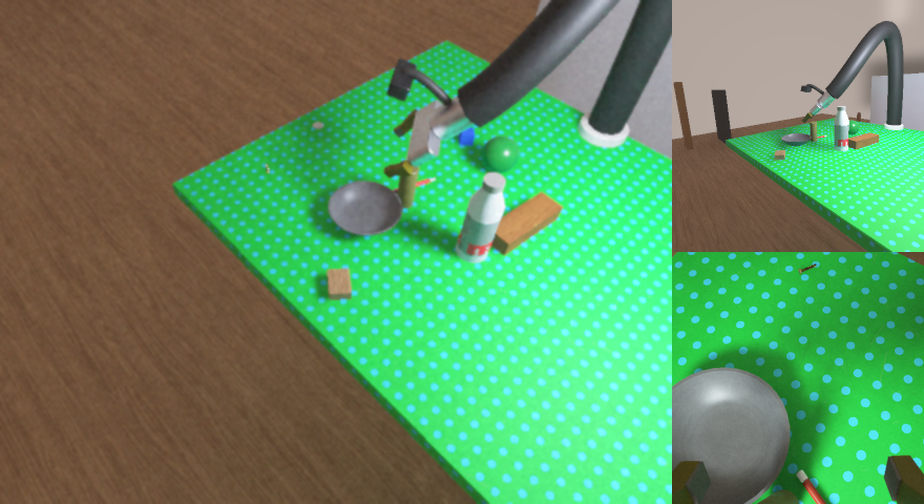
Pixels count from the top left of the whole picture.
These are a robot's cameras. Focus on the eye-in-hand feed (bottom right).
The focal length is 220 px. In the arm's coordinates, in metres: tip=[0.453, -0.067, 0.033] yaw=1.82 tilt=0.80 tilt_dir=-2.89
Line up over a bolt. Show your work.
Bolt: pixel (806, 268)
Where the gripper would land if it went straight down: (806, 467)
Error right in the image ≈ 0.005 m
Error up in the image ≈ 0.223 m
Image right, in the arm's axes = (cos(yaw), sin(yaw)) = (cos(1.82), sin(1.82)) = (-0.247, 0.969)
Image up, in the arm's axes = (-sin(yaw), cos(yaw)) = (-0.969, -0.247)
Move = error right · image right + error up · image up = 0.005 · (-0.247, 0.969) + 0.223 · (-0.969, -0.247) = (-0.217, -0.050) m
Goal = tip + move = (0.453, -0.067) + (-0.217, -0.050) = (0.236, -0.117) m
Distance to move = √((-0.217)² + (-0.050)²) = 0.223 m
Lined up to begin with (within 0.02 m)? 0.223 ≥ 0.02, so no
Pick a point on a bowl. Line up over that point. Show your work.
Bowl: pixel (719, 436)
Where the gripper would land if it went straight down: (806, 467)
Error right in the image ≈ -0.081 m
Error up in the image ≈ 0.030 m
Image right, in the arm's axes = (cos(yaw), sin(yaw)) = (cos(1.82), sin(1.82)) = (-0.247, 0.969)
Image up, in the arm's axes = (-sin(yaw), cos(yaw)) = (-0.969, -0.247)
Move = error right · image right + error up · image up = -0.081 · (-0.247, 0.969) + 0.030 · (-0.969, -0.247) = (-0.009, -0.086) m
Goal = tip + move = (0.453, -0.067) + (-0.009, -0.086) = (0.444, -0.153) m
Distance to move = √((-0.009)² + (-0.086)²) = 0.086 m
Lined up to begin with (within 0.02 m)? 0.086 ≥ 0.02, so no
